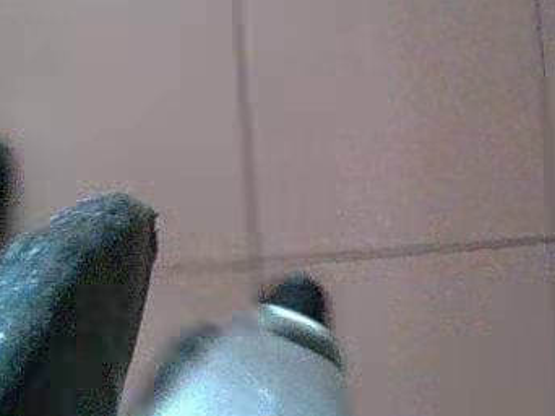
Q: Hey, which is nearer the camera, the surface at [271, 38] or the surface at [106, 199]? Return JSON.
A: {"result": "surface at [106, 199]"}
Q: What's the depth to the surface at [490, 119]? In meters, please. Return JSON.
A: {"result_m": 0.631}
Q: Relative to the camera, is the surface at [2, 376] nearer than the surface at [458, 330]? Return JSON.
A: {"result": true}
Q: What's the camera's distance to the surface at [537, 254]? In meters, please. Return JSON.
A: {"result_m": 0.631}
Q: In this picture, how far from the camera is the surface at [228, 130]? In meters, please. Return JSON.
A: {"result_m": 0.657}
